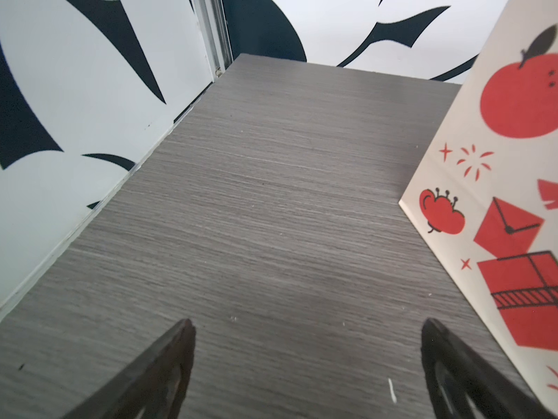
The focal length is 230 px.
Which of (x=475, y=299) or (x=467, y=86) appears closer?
(x=467, y=86)

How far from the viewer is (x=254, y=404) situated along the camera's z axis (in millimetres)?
132

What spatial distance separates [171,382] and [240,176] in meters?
0.171

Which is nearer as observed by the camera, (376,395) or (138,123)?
(376,395)

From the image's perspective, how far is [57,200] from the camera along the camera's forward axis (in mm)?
260

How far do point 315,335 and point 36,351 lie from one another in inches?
6.58

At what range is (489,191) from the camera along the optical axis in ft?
0.402

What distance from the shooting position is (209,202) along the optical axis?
8.65 inches

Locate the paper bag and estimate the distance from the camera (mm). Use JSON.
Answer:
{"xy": [527, 224], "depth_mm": 107}

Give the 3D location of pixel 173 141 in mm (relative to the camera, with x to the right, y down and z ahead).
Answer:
(-114, -71, 271)

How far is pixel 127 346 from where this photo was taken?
156 millimetres

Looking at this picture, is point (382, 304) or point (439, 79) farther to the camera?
point (439, 79)

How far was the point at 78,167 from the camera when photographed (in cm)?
27.2

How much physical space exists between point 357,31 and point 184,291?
40.6cm

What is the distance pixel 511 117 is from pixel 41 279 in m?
0.310

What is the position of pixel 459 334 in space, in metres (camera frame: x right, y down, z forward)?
(0.116, 0.075, 0.140)

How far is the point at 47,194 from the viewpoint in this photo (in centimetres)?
25.1

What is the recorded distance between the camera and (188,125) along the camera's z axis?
11.29 inches
